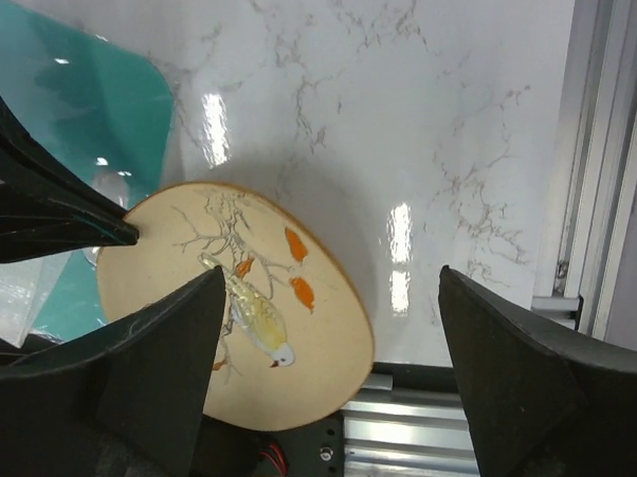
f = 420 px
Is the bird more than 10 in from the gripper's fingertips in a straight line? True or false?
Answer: false
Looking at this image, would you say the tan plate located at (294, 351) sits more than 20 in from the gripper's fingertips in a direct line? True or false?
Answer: false
